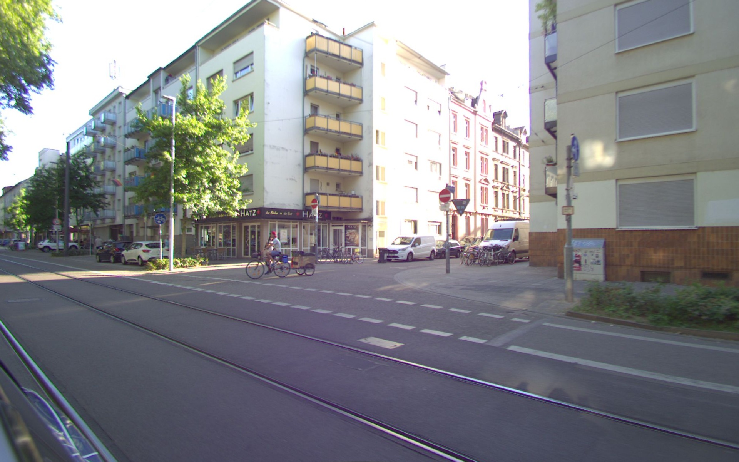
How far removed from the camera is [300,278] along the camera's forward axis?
14.2m

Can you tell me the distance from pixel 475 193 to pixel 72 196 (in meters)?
40.1

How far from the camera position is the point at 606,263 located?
40.1 feet

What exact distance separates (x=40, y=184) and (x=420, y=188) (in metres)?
49.6

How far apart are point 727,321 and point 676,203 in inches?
250

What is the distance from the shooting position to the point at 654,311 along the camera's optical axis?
6.91 metres

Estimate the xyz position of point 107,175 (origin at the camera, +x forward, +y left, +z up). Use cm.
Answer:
(4730, 3156, 644)

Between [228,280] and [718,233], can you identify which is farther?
[228,280]

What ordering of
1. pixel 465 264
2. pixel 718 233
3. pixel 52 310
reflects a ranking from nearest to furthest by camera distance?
1. pixel 52 310
2. pixel 718 233
3. pixel 465 264

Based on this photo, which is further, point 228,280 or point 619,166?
point 228,280

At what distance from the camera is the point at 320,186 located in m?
29.0

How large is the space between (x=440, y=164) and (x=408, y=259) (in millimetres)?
15252

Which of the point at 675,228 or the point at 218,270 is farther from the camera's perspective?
the point at 218,270

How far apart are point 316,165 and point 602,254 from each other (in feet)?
63.4

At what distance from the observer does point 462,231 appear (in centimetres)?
3949

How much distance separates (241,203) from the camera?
23.2 m

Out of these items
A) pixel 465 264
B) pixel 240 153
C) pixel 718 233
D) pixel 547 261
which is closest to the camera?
pixel 718 233

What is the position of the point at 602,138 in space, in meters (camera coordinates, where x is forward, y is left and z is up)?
(12.46, -7.76, 2.87)

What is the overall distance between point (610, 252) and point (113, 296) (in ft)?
48.1

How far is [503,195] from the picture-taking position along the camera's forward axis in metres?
48.4

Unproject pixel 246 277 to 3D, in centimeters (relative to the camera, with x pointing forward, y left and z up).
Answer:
(1490, 455, -182)

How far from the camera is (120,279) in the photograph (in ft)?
48.5

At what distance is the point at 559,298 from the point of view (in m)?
8.93
